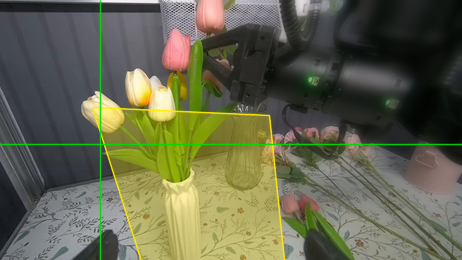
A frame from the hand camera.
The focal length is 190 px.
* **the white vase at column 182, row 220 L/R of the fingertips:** left
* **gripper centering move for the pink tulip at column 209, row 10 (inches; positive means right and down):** 0.0, -4.1
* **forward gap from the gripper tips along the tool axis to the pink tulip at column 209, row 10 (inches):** 7.4
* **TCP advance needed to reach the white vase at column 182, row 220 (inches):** 5.9
